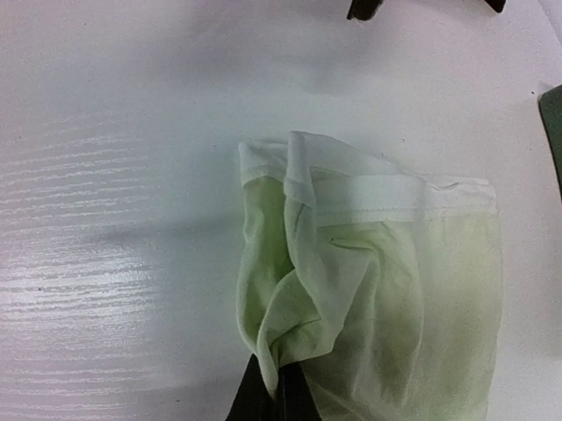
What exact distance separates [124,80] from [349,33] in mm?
107

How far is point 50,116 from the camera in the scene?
8.5 centimetres

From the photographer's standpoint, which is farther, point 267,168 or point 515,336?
point 515,336

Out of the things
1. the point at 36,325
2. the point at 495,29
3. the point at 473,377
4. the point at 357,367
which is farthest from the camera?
the point at 495,29

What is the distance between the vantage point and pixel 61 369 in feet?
0.25

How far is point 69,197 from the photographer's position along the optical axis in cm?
8.5

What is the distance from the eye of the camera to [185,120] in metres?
0.10

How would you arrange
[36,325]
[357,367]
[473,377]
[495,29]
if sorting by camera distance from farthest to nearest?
1. [495,29]
2. [473,377]
3. [357,367]
4. [36,325]

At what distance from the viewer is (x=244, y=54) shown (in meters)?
0.11

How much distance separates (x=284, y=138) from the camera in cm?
11.1

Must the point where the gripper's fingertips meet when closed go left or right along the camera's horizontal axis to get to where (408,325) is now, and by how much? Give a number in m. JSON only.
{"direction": "right", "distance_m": 0.058}

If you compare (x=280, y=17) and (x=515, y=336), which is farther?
(x=515, y=336)

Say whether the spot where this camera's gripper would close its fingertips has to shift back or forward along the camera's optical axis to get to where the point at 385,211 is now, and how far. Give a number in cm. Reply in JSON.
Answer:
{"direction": "forward", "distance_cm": 2.0}

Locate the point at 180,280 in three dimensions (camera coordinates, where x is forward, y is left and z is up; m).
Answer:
(0.094, 0.031, -0.023)

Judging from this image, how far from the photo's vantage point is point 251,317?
0.315 feet

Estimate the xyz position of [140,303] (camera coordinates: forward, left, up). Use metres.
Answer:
(0.089, 0.044, -0.030)

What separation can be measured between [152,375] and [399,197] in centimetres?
11.6

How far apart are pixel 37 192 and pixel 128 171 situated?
0.04 metres

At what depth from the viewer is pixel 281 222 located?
10.3 centimetres

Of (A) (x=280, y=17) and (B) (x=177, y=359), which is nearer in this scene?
(B) (x=177, y=359)

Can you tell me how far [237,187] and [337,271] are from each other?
46mm

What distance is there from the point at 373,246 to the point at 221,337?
6.6 cm

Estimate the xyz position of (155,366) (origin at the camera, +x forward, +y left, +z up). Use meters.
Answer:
(0.087, 0.040, -0.052)

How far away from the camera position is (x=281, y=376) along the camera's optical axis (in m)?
0.08

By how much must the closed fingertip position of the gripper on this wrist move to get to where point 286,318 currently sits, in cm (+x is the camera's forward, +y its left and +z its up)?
(0.0, -0.4, 1.7)

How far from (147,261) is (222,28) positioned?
0.317 ft

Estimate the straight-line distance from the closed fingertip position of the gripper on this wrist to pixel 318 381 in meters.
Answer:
0.02
